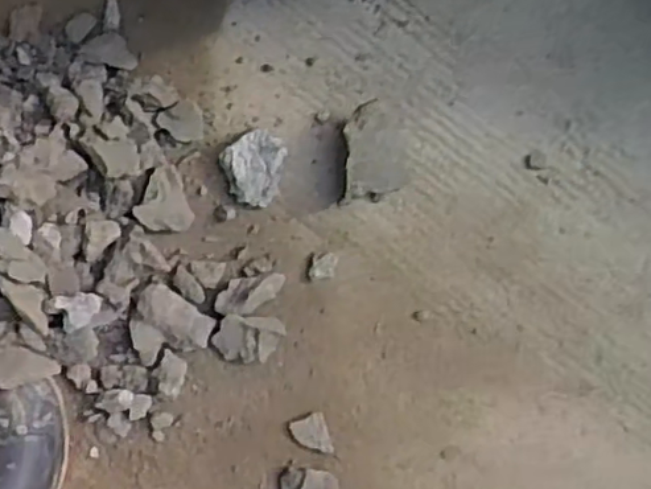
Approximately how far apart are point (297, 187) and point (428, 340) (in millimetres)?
217

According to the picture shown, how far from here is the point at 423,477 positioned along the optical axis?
34.96 inches

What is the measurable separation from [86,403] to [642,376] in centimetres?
59.2

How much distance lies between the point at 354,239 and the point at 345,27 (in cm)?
23.3

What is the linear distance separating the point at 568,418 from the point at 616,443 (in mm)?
54

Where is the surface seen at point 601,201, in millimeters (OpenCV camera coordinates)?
(294, -46, 883)

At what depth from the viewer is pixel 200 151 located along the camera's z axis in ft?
2.873

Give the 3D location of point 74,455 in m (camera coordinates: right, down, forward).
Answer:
(-0.271, 0.227, 0.873)

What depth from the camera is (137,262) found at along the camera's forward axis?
857mm

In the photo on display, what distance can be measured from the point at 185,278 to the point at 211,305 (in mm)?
41

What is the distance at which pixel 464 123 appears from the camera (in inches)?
34.95

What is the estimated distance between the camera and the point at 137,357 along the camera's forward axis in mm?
865

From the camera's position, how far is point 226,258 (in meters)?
0.878

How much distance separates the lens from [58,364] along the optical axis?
0.836 metres

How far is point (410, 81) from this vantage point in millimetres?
889

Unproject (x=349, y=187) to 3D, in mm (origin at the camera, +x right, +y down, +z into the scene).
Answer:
(24, -60, 844)

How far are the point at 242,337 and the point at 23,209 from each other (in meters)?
0.262

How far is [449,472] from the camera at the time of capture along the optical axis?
2.908 ft
